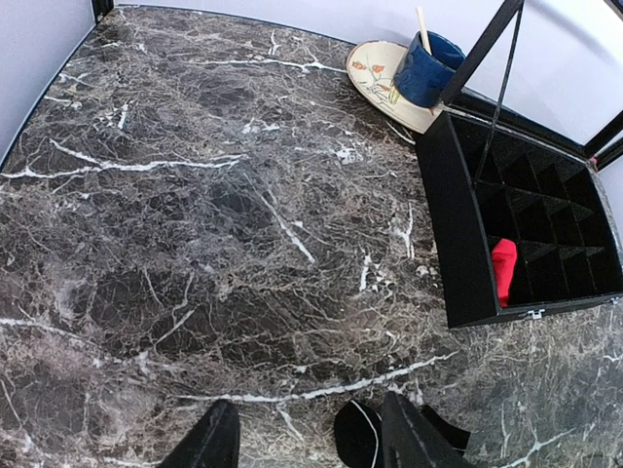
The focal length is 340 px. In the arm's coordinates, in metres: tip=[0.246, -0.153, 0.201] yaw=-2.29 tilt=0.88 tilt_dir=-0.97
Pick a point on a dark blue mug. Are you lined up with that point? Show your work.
Dark blue mug: at (422, 73)
Where the gripper would land if lowered straight down: (244, 389)
Offset right in the picture ≈ 0.200 m
Offset up in the picture ≈ 0.364 m
Picture right, in the arm's axes = (cos(yaw), sin(yaw)) = (cos(-2.29), sin(-2.29)) = (-0.659, -0.752)
Picture up, in the arm's axes = (-sin(yaw), cos(yaw)) = (0.752, -0.659)
Move = offset right × picture right + offset up × picture up = 0.200 × (-0.659, -0.752) + 0.364 × (0.752, -0.659) = (0.142, -0.390) m
New position = tip + move = (0.246, -0.153) + (0.142, -0.390) = (0.388, -0.543) m
Distance to move = √(0.142² + (-0.390)²) = 0.415 m
Lined up (within 0.02 m)? 0.415 ≥ 0.02, so no
